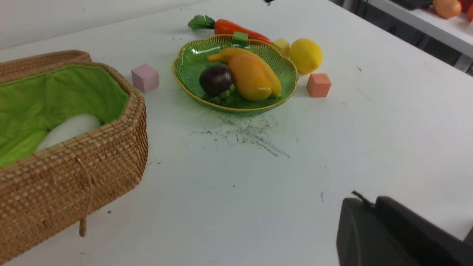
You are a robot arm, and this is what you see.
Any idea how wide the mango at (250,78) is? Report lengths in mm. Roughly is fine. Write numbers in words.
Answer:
Sixty-four millimetres.
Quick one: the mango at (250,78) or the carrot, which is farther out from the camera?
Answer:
The carrot.
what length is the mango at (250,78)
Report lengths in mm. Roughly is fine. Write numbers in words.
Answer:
One hundred one millimetres.
